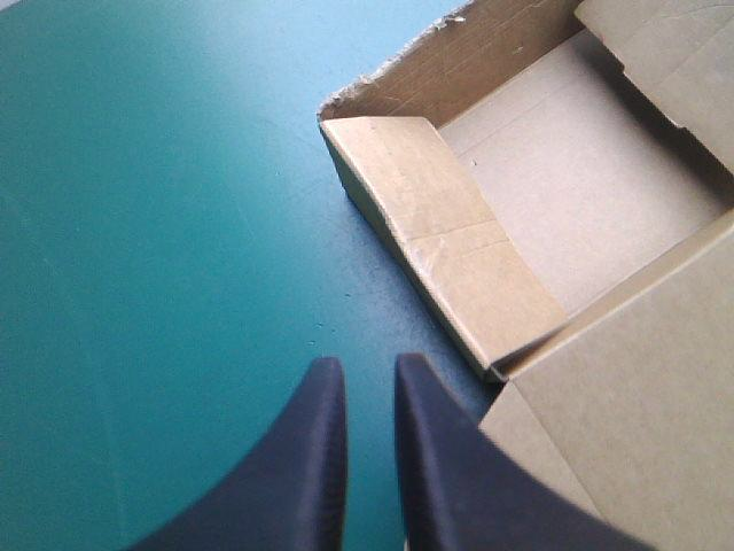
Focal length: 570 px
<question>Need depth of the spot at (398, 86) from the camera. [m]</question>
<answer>0.333 m</answer>
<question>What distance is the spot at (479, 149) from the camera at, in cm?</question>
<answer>40.1 cm</answer>
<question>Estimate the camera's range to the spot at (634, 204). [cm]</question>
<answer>37.6 cm</answer>
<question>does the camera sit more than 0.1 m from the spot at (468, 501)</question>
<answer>no</answer>
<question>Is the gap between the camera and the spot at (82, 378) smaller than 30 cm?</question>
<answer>no</answer>
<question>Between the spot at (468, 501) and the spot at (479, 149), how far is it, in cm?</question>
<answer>35.6 cm</answer>
